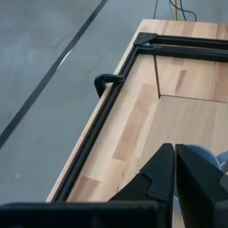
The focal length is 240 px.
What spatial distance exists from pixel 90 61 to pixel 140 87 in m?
1.58

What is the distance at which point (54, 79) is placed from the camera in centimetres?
209.1

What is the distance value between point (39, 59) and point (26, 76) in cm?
23.1

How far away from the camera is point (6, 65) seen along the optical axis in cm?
236.3

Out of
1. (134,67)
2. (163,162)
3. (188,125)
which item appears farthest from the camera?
(134,67)

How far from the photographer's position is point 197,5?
2301 millimetres

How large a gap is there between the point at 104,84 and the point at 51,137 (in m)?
1.16

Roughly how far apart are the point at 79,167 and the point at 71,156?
38 mm

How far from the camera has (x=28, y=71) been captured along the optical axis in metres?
2.24

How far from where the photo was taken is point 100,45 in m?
2.25

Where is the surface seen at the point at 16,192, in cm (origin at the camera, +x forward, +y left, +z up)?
(149.9, 56.7, -46.5)

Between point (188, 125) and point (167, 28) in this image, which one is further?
point (167, 28)

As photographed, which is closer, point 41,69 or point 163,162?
point 163,162

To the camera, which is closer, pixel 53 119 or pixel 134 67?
pixel 134 67

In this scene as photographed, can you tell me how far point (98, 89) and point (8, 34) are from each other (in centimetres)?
244.4

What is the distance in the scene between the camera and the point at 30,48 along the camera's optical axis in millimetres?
2465

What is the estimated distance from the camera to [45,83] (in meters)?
2.08

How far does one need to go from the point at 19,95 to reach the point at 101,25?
1.06m

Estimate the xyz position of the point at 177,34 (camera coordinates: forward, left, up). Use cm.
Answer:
(71.4, -19.8, 24.9)

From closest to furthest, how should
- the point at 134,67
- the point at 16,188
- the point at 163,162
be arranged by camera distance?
the point at 163,162, the point at 134,67, the point at 16,188

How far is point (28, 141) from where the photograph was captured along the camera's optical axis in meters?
1.73

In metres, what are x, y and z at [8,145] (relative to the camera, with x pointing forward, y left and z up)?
(1.750, 0.713, -0.220)

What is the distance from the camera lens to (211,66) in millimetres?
606
